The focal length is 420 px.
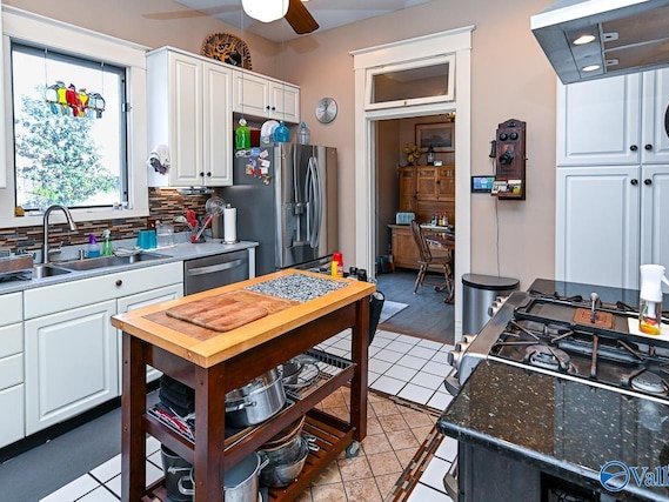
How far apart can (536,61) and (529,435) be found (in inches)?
127

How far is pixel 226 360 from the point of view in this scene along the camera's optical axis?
1352 mm

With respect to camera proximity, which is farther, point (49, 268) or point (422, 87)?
point (422, 87)

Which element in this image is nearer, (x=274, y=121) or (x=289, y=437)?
(x=289, y=437)

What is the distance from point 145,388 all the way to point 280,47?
4.00 metres

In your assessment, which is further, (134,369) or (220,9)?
(220,9)

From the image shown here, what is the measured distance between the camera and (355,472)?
2.00m

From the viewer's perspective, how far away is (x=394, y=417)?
2476 mm

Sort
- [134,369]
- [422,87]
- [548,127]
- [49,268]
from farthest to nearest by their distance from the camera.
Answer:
[422,87] > [548,127] > [49,268] > [134,369]

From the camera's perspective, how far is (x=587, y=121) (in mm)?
2631

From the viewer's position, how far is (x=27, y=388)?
7.09 ft

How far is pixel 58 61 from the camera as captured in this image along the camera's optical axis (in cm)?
286

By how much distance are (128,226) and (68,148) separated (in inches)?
26.7

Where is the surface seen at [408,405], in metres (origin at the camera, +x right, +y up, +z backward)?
(0.46, -0.96, -2.63)

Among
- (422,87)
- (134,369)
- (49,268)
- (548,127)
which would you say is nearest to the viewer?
(134,369)

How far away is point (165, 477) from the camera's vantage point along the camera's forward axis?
1.68m

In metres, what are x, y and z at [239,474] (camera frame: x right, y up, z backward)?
(-0.36, -0.86, -1.62)

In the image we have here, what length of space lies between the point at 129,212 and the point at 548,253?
3.25 meters

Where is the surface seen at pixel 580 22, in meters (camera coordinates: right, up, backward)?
(0.65, 0.60, -1.10)

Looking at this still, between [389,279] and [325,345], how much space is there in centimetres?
299

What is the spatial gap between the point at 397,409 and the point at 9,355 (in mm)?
2091

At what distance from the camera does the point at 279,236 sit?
11.8 feet

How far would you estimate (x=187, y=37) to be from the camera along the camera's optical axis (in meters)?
3.66
